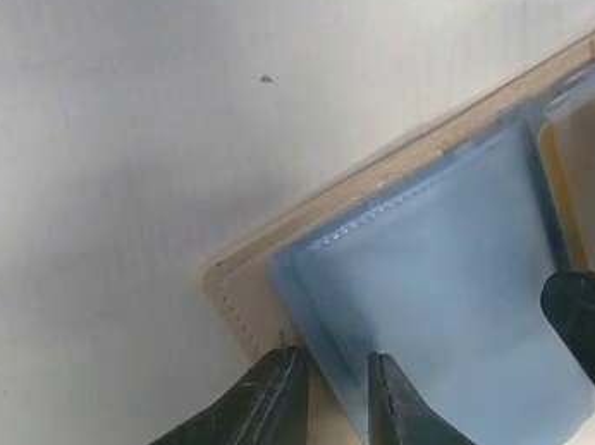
Point (502,251) is how far from the camera, in metres? Reply in plain English.

I'd say 0.158 metres.

So how far away from us is point (554,42) in this picture, in metres? Reply in plain English.

Roughly 0.147 metres from the viewpoint.

For this photo, is point (561,48) or point (30,143) closer to the camera? Reply in plain English.

Closer: point (30,143)

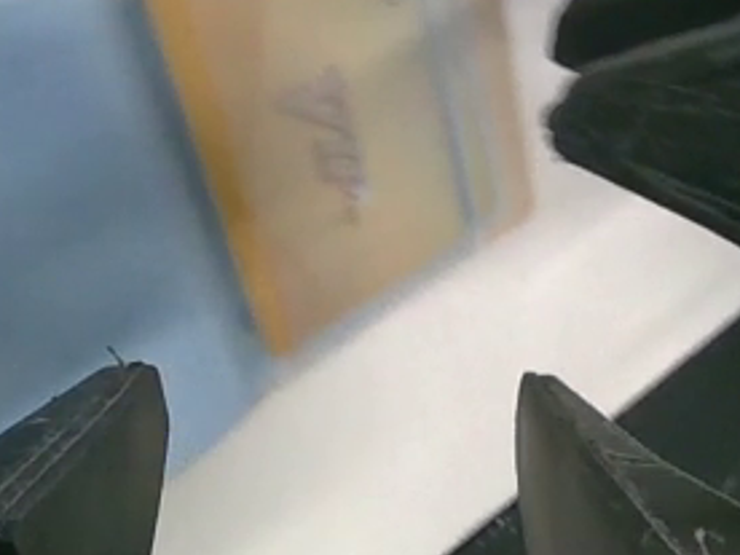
Point (542,81) is how far from the camera, in metres? Reply in plain English.

I'd say 0.245 metres.

So how far away from us is point (510,73) in this picture, in metres? Reply in plain English.

Roughly 0.235 metres from the viewpoint.

For this photo, is point (556,473) or point (344,414) closer to the camera? Reply in plain English.

Closer: point (556,473)

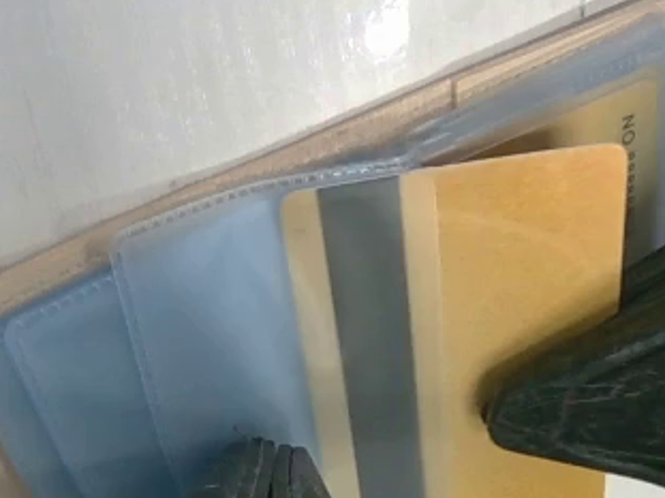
Point (482,308) is how far from the camera, in metres? Reply in plain English.

I'd say 0.144 metres.

So how far away from us is point (75,407) in this picture, in metres? Reply in plain English.

Roughly 0.125 metres from the viewpoint.

For this photo, is point (191,95) or point (450,464) closer to the camera? Reply in plain English.

Closer: point (191,95)

